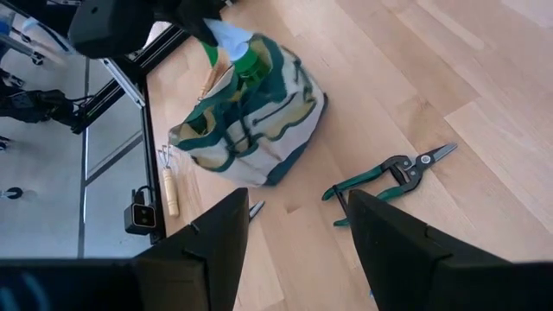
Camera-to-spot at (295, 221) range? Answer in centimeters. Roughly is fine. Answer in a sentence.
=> The camera is 39 cm from the spot at (295, 221).
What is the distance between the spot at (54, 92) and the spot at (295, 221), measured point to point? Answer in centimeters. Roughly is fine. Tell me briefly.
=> About 76 cm apart.
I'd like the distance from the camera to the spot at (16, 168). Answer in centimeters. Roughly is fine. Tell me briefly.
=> 320 cm or so.
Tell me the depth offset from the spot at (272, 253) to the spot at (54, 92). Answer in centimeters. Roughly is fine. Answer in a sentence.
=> My estimate is 36 cm.
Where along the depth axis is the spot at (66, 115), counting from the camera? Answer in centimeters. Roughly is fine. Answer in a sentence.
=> Its depth is about 77 cm.
